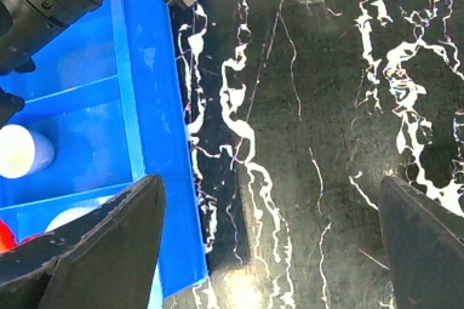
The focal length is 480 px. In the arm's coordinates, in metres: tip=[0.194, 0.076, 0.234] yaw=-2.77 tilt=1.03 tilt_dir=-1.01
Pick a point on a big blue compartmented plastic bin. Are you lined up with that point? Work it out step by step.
Big blue compartmented plastic bin: at (99, 93)
Going straight down, the gripper lands at: (362, 186)
Error right in the image ~ -0.210 m
Error up in the image ~ 0.080 m
Image right, in the arm's axes = (cos(yaw), sin(yaw)) = (cos(-2.77), sin(-2.77)) = (-0.932, -0.363)
Image up, in the arm's axes = (-sin(yaw), cos(yaw)) = (0.363, -0.932)
Move = error right * image right + error up * image up = -0.210 * (-0.932, -0.363) + 0.080 * (0.363, -0.932) = (0.225, 0.002) m
New position = tip + move = (0.194, 0.076) + (0.225, 0.002) = (0.419, 0.078) m
Length of the move = sqrt(0.225**2 + 0.002**2) = 0.225 m
Lined up (within 0.02 m)? 0.225 >= 0.02, so no
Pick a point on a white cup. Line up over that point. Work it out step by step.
White cup: at (19, 152)
Going straight down, the gripper lands at: (362, 186)
Error right in the image ~ -0.281 m
Error up in the image ~ 0.032 m
Image right, in the arm's axes = (cos(yaw), sin(yaw)) = (cos(-2.77), sin(-2.77)) = (-0.932, -0.363)
Image up, in the arm's axes = (-sin(yaw), cos(yaw)) = (0.363, -0.932)
Move = error right * image right + error up * image up = -0.281 * (-0.932, -0.363) + 0.032 * (0.363, -0.932) = (0.274, 0.072) m
New position = tip + move = (0.194, 0.076) + (0.274, 0.072) = (0.468, 0.148) m
Length of the move = sqrt(0.274**2 + 0.072**2) = 0.283 m
Lined up before moving (within 0.02 m)? 0.283 >= 0.02, so no
